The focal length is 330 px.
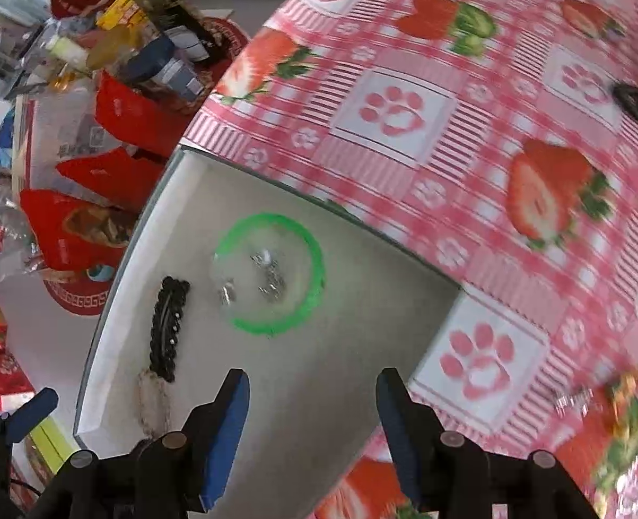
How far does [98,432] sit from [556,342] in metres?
0.403

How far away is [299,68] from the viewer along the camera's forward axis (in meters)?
0.246

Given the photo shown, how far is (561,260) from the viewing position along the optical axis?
16.7cm

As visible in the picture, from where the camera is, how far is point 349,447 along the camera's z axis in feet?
0.597

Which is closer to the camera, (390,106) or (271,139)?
(390,106)

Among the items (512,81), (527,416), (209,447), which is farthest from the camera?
(512,81)

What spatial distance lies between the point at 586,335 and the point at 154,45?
2.178 ft

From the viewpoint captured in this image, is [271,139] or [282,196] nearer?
[282,196]

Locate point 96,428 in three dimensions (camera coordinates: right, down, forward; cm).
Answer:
(-22.9, 16.6, 24.3)

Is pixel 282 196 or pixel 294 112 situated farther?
pixel 294 112

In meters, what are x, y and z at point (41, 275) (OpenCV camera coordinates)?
(-0.551, 0.013, 0.477)

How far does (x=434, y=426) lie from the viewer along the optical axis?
7.9 cm

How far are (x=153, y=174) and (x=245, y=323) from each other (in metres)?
0.296

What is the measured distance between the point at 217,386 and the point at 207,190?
147 millimetres

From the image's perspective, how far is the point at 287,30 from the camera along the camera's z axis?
24.2 centimetres

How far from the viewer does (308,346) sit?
0.199 m

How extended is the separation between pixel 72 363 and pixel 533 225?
1.396 meters

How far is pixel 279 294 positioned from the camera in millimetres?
209

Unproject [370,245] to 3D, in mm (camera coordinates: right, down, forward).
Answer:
(30, -8, 191)

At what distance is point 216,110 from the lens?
239 millimetres

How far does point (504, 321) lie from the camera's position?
0.173 m

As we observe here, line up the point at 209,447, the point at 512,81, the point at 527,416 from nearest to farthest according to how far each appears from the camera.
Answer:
the point at 209,447, the point at 527,416, the point at 512,81

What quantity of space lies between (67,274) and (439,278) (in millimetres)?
670
